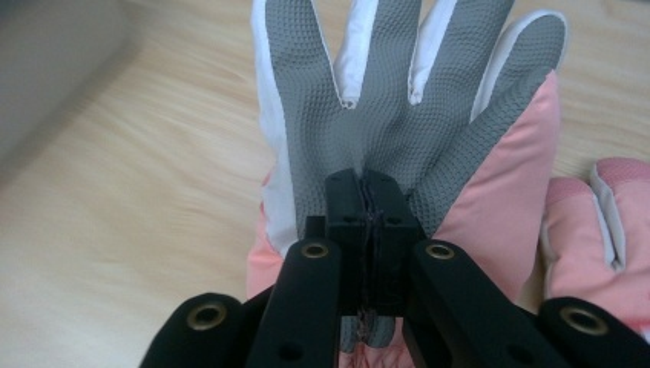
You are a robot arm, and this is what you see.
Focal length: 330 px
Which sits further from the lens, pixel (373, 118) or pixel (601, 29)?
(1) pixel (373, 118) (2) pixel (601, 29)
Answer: (2)
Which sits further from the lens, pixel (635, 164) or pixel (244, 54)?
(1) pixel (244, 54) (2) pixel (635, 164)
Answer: (1)
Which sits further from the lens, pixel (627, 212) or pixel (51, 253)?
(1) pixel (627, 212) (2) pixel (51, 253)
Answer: (2)
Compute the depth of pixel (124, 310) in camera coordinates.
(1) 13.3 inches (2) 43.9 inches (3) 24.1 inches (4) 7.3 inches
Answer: (4)
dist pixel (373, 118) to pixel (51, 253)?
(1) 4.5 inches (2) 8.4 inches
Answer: (2)
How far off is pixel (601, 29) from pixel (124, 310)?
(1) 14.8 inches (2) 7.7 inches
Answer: (1)
